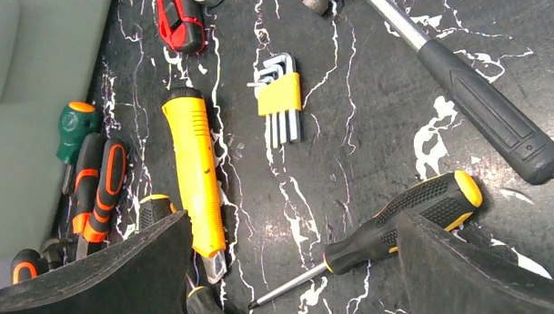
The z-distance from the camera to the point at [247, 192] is 27 centimeters.
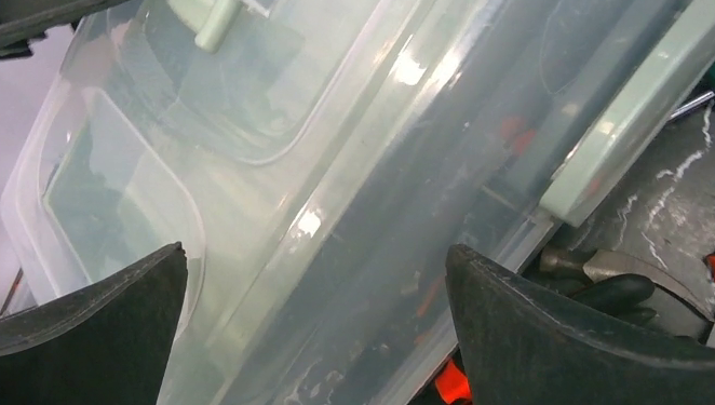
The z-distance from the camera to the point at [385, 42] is 12 centimeters.
